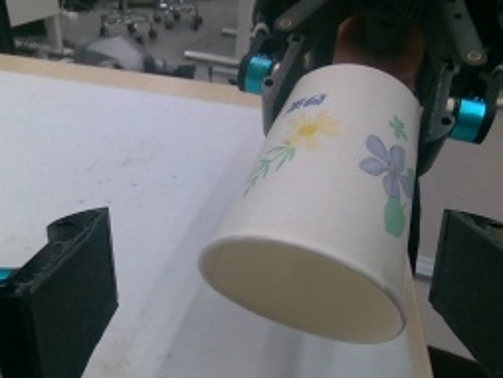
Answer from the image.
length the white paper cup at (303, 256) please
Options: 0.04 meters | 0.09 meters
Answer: 0.09 meters
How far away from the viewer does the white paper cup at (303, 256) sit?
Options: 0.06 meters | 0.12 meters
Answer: 0.12 meters
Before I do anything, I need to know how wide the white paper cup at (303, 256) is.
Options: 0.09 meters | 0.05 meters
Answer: 0.05 meters
